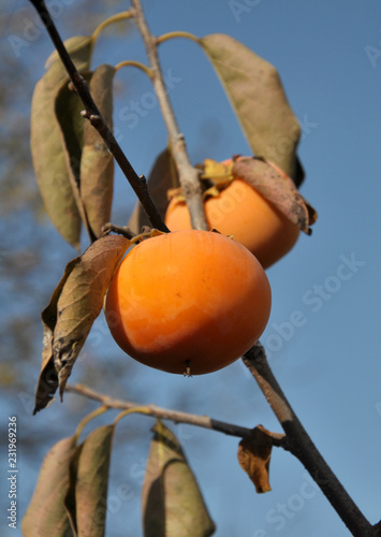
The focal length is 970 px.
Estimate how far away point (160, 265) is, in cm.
36.4
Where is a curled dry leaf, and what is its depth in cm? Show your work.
Pixel: (53, 142)
Opposite edges: (59, 232), (66, 41)
Span in the image = √((66 - 59)² + (232 - 41)²) = 191 px
Physical span ≈ 9.4 cm
Distance = focal length × physical span / span in the image = 970 × 9.4 / 191 = 47.7 cm
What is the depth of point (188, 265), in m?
0.361
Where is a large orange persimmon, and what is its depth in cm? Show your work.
Pixel: (187, 301)
Opposite edges: (105, 311), (268, 292)
Span in the image = √((268 - 105)² + (311 - 292)²) = 164 px
Physical span ≈ 6.1 cm
Distance = focal length × physical span / span in the image = 970 × 6.1 / 164 = 36.1 cm
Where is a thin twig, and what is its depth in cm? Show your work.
Pixel: (171, 415)
Opposite edges: (66, 389), (282, 443)
Span in the image = √((282 - 66)² + (443 - 389)²) = 223 px
Physical span ≈ 11.5 cm
Distance = focal length × physical span / span in the image = 970 × 11.5 / 223 = 50.0 cm
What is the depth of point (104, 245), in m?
0.377
